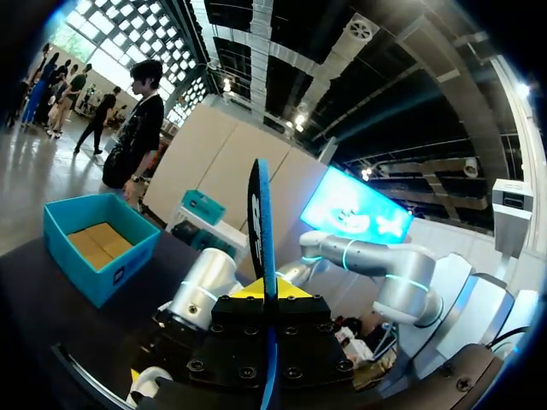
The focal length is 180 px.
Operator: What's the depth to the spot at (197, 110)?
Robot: 2.12m
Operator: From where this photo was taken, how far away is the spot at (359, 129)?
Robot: 4.83m
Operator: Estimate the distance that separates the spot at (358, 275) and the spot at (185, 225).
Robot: 2.39m
